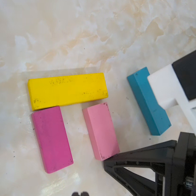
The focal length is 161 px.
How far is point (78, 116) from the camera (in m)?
0.192
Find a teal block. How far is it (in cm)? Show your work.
Position in the image: (147, 104)
Edges: (136, 72), (162, 133)
Size in the image = √((162 − 136)² + (133 − 72)²) = 66 px
Actual size ≈ 8.8 cm
Depth = focal length × actual size ÷ size in the image = 161 × 8.8 ÷ 66 = 21.5 cm
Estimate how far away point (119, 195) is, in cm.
20.3
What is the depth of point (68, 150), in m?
0.168
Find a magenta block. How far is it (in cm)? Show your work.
Position in the image: (52, 139)
Edges: (38, 143), (67, 136)
Size in the image = √((67 − 38)² + (143 − 136)²) = 30 px
Actual size ≈ 3.0 cm
Depth = focal length × actual size ÷ size in the image = 161 × 3.0 ÷ 30 = 16.1 cm
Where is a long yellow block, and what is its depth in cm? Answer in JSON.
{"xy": [67, 90], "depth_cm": 17.3}
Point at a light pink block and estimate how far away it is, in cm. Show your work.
Position in the image: (100, 130)
Edges: (89, 135), (114, 128)
Size in the image = √((114 − 89)² + (135 − 128)²) = 26 px
Actual size ≈ 3.1 cm
Depth = focal length × actual size ÷ size in the image = 161 × 3.1 ÷ 26 = 19.2 cm
